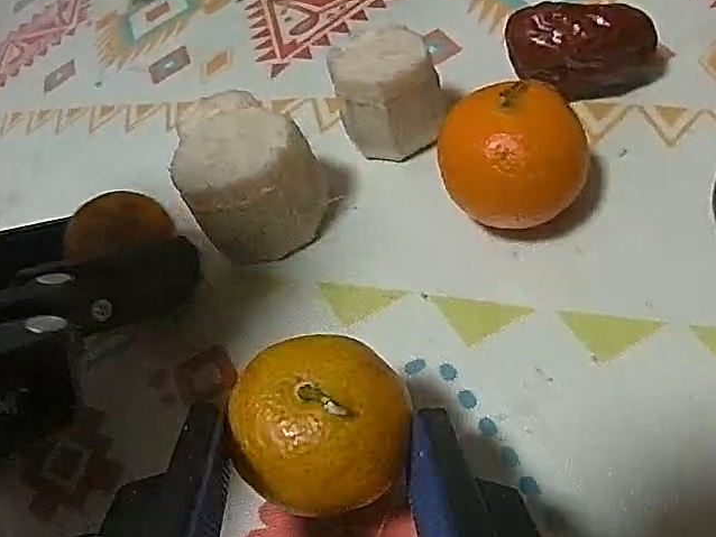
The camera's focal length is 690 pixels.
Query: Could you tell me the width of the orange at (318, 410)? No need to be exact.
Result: That'd be about 3 cm.
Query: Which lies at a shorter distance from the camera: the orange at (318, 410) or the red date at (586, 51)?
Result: Going with the orange.
